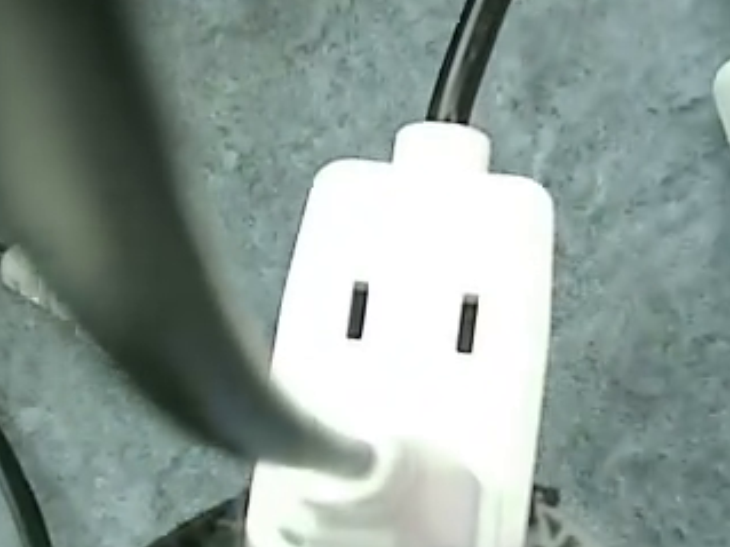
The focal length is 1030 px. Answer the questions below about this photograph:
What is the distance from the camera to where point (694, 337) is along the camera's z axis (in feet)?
0.567

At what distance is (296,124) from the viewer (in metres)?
0.181

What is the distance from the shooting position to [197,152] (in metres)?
0.185

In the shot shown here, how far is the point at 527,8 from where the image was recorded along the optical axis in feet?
0.569

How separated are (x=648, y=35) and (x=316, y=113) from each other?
0.180 ft

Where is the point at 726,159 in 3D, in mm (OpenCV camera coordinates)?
(57, -18, 170)

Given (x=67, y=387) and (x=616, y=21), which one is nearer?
(x=616, y=21)

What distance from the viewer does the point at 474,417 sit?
0.108 metres

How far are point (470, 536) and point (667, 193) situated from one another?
84 mm

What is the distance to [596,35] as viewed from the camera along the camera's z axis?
17.2cm

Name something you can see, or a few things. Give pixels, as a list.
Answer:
- white outlet block (415,294)
- white two-prong plug (371,502)

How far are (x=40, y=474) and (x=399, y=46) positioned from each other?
0.341 ft

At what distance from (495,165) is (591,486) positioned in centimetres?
5.7

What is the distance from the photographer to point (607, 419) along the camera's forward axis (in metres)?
0.176

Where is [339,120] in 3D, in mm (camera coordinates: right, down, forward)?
(-4, -26, 180)

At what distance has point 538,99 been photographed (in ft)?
0.572
